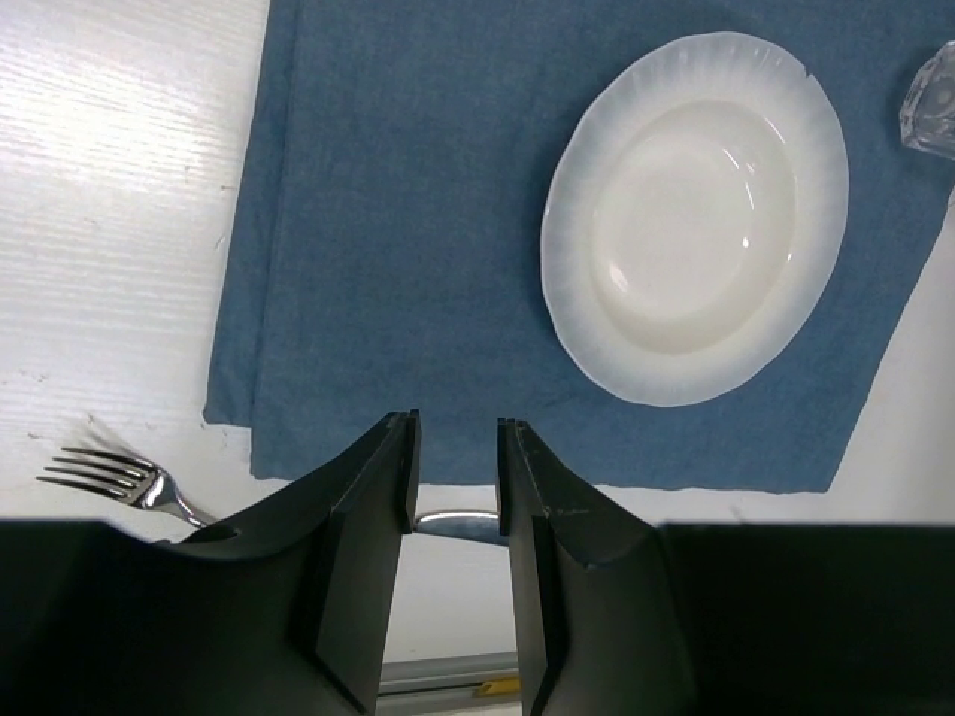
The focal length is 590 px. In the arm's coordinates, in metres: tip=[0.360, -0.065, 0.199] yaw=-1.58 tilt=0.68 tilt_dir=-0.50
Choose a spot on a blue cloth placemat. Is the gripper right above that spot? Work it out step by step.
Blue cloth placemat: pixel (436, 111)
Where the gripper would land: (346, 302)
Offset right in the picture ≈ 0.049 m
Offset up in the picture ≈ 0.096 m
Picture right, in the arm's axes = (cos(yaw), sin(yaw)) = (cos(-1.58), sin(-1.58)) = (-0.009, -1.000)
Picture up, in the arm's axes = (-sin(yaw), cos(yaw)) = (1.000, -0.009)
Move = offset right · picture right + offset up · picture up = 0.049 · (-0.009, -1.000) + 0.096 · (1.000, -0.009) = (0.096, -0.050) m
New position = tip + move = (0.360, -0.065) + (0.096, -0.050) = (0.456, -0.115) m
Length of the move = √(0.096² + (-0.050)²) = 0.108 m
Lined up (within 0.02 m)? 0.108 ≥ 0.02, so no
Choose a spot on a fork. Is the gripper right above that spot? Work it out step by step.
Fork: pixel (130, 481)
Where the gripper would land: (346, 302)
Offset right in the picture ≈ -0.116 m
Offset up in the picture ≈ -0.090 m
Picture right, in the arm's axes = (cos(yaw), sin(yaw)) = (cos(-1.58), sin(-1.58)) = (-0.009, -1.000)
Picture up, in the arm's axes = (-sin(yaw), cos(yaw)) = (1.000, -0.009)
Move = offset right · picture right + offset up · picture up = -0.116 · (-0.009, -1.000) + (-0.090) · (1.000, -0.009) = (-0.089, 0.117) m
New position = tip + move = (0.360, -0.065) + (-0.089, 0.117) = (0.271, 0.052) m
Length of the move = √((-0.089)² + 0.117²) = 0.147 m
Lined up (within 0.02 m)? 0.147 ≥ 0.02, so no
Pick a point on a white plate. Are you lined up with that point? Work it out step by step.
White plate: pixel (697, 202)
Where the gripper would land: (346, 302)
Offset right in the picture ≈ 0.215 m
Offset up in the picture ≈ 0.052 m
Picture right, in the arm's axes = (cos(yaw), sin(yaw)) = (cos(-1.58), sin(-1.58)) = (-0.009, -1.000)
Picture up, in the arm's axes = (-sin(yaw), cos(yaw)) = (1.000, -0.009)
Move = offset right · picture right + offset up · picture up = 0.215 · (-0.009, -1.000) + 0.052 · (1.000, -0.009) = (0.050, -0.215) m
New position = tip + move = (0.360, -0.065) + (0.050, -0.215) = (0.410, -0.280) m
Length of the move = √(0.050² + (-0.215)²) = 0.221 m
Lined up (within 0.02 m)? 0.221 ≥ 0.02, so no
